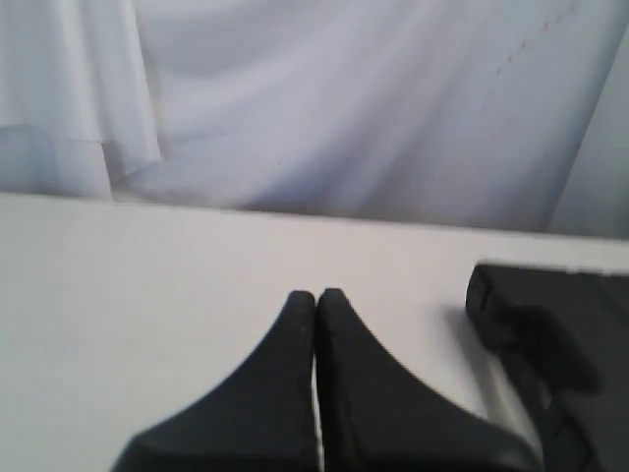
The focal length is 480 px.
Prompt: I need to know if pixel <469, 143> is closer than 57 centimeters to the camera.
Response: No

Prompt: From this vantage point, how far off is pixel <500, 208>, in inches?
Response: 36.1 inches

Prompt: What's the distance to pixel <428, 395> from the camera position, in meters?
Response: 0.071 meters

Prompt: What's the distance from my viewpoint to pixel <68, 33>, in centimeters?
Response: 70.8 centimeters

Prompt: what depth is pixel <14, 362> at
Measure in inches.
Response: 16.1 inches

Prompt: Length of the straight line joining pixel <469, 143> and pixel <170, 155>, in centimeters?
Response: 52.9 centimeters

